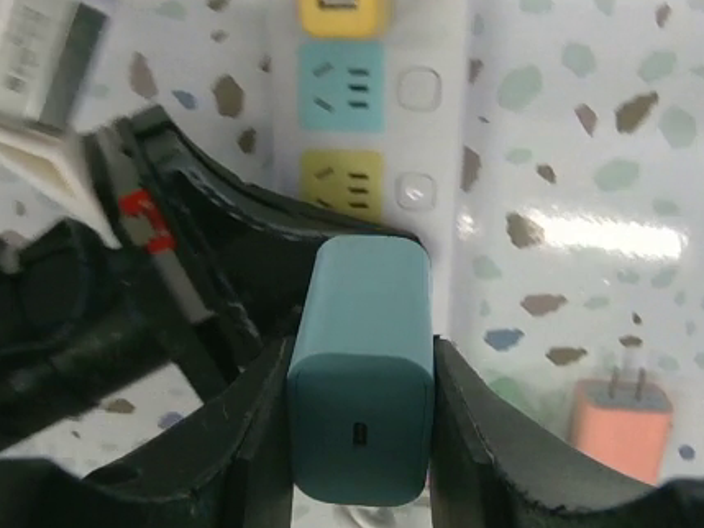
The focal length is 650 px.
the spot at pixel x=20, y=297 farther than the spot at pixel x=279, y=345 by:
0.060 m.
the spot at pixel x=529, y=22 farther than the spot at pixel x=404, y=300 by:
0.129 m.
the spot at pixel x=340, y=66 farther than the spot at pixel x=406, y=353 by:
0.136 m.
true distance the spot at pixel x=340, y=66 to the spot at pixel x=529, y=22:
0.081 m.
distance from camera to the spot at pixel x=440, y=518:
0.121 m.
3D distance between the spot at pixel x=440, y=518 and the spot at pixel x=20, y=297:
0.147 m.
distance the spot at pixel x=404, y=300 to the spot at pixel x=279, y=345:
0.028 m.
